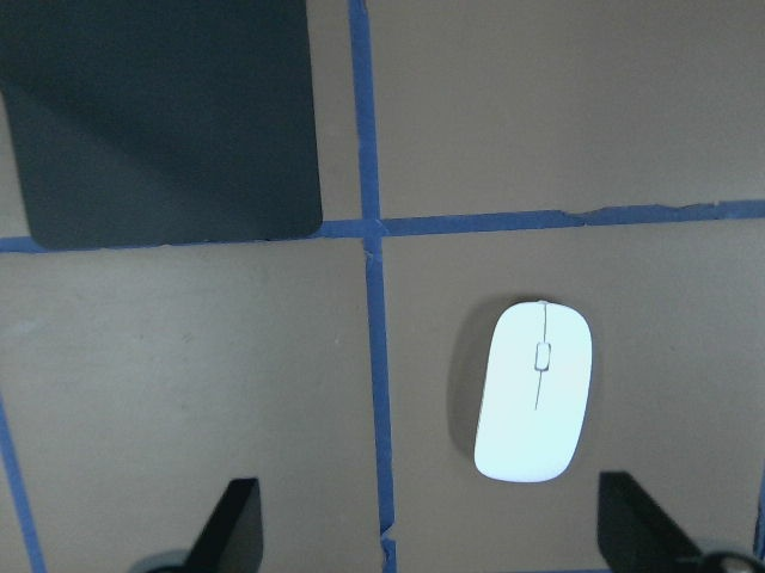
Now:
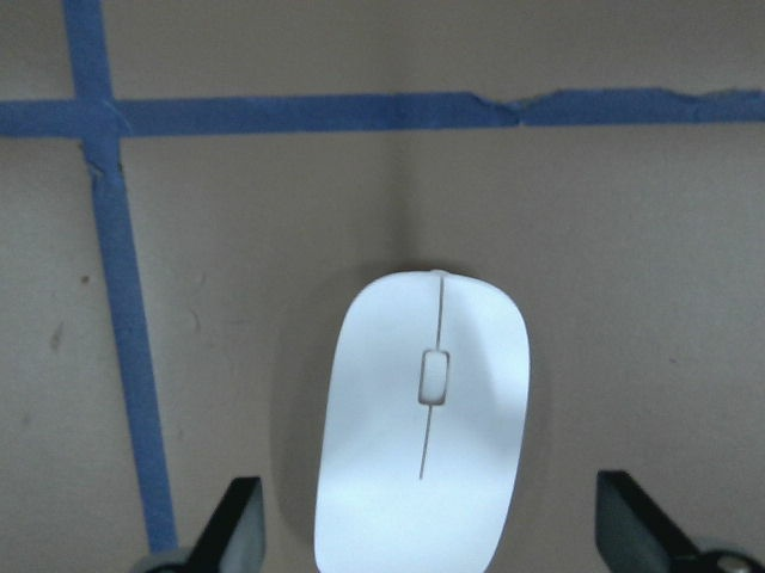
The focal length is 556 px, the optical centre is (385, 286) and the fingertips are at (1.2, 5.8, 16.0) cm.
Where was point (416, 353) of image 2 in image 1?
[533, 344]
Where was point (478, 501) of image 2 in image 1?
[565, 422]
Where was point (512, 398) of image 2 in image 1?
[583, 367]
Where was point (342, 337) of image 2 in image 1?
[494, 336]
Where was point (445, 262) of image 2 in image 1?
[545, 295]
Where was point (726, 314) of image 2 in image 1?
[701, 322]
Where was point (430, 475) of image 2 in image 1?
[540, 407]
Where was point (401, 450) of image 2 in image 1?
[525, 394]
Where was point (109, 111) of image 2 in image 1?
[378, 224]
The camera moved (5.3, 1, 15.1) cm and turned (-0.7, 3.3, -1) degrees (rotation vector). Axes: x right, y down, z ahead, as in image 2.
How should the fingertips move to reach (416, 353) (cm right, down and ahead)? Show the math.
Match in image 1: (533, 344)
Lens distortion: small
With the camera's turn undone = (533, 344) rotated by (0.7, -3.3, 1) degrees = (498, 339)
Disparity in x = 498 − 416 = 82 px
Pixels from centre = 498 − 385 = 113 px
Depth = (focal length × move right − pixels from centre × move ahead) / disparity = (556 × 5.3 − 113 × 15.1) / 82 = (2946.8 − 1706.3) / 82 = 1240.5 / 82 = 15.1 cm
Right of the camera = (x − centre x) × depth / focal length = (416 − 385) × 15.1 / 556 = 0.8 cm
Down from the camera = (y − centre y) × depth / focal length = (353 − 286) × 15.1 / 556 = 1.8 cm
From the fingertips = (right, down, depth) − fingertips = (0.8, 1.8, 15.1) − (1.2, 5.8, 16.0) = (-0.4, -4.0, -0.9) cm
Would the fingertips close on that exact spot? no
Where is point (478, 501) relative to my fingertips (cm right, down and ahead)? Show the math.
Match in image 1: (565, 422)
Lens distortion: small
With the camera's turn undone = (565, 422) rotated by (0.7, -3.3, 1) degrees = (527, 415)
Disparity in y = 415 − 501 = -86 px
Pixels from centre = 415 − 286 = 129 px
Depth = (focal length × move down − pixels from centre × move ahead) / disparity = (556 × 1 − 129 × 15.1) / (-86) = (556 − 1947.9) / (-86) = -1391.9 / (-86) = 16.2 cm
Right of the camera = (x − centre x) × depth / focal length = (478 − 385) × 16.2 / 556 = 2.7 cm
Down from the camera = (y − centre y) × depth / focal length = (501 − 286) × 16.2 / 556 = 6.3 cm
From the fingertips = (right, down, depth) − fingertips = (2.7, 6.3, 16.2) − (1.2, 5.8, 16.0) = (1.5, 0.5, 0.2) cm
Would the fingertips close on that exact spot? yes
